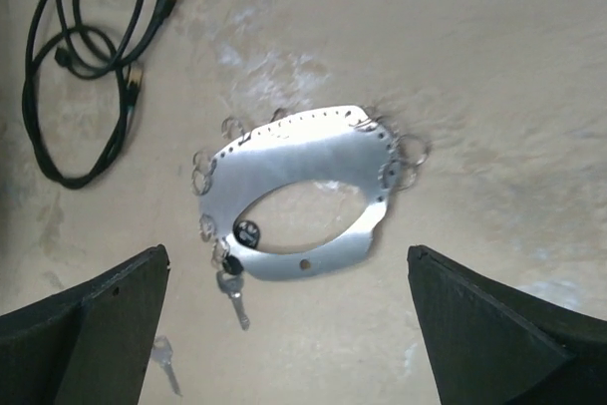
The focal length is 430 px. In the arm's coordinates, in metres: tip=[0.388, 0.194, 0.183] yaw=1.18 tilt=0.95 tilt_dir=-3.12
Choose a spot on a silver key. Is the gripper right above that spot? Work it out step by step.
Silver key: pixel (230, 285)
Spot straight below the gripper: (407, 215)
Error right in the image ≈ -0.146 m
Error up in the image ≈ -0.062 m
Image right, in the arm's axes = (cos(yaw), sin(yaw)) = (cos(1.18), sin(1.18)) = (0.381, 0.925)
Image up, in the arm's axes = (-sin(yaw), cos(yaw)) = (-0.925, 0.381)
Move = error right × image right + error up × image up = -0.146 × (0.381, 0.925) + (-0.062) × (-0.925, 0.381) = (0.002, -0.159) m
New position = tip + move = (0.388, 0.194) + (0.002, -0.159) = (0.390, 0.035) m
Distance to move = √(0.002² + (-0.159)²) = 0.159 m
Lined up (within 0.02 m)? 0.159 ≥ 0.02, so no
